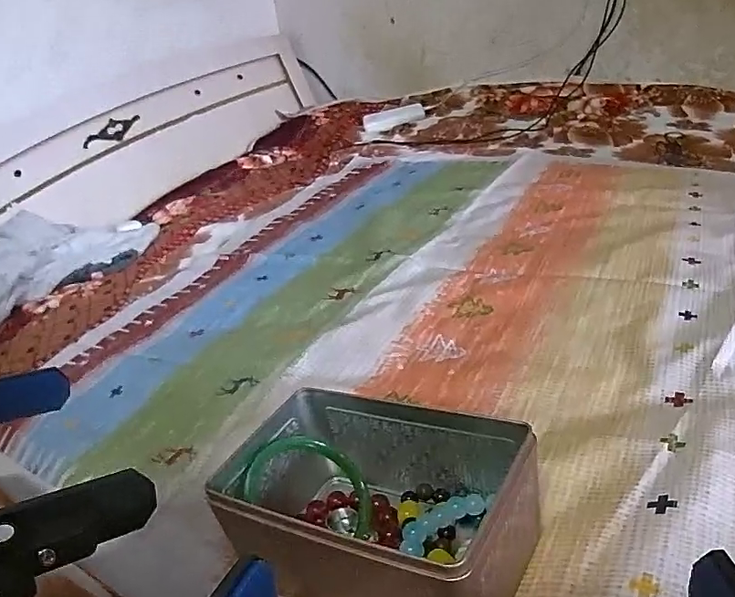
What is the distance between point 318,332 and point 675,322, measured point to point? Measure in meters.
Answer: 0.312
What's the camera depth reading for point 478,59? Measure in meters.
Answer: 1.250
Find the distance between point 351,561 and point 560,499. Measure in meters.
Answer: 0.135
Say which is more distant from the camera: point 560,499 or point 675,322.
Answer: point 675,322
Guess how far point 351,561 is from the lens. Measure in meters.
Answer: 0.207
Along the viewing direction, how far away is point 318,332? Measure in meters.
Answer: 0.511
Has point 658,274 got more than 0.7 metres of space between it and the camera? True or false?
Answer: false
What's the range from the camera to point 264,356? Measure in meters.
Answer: 0.494
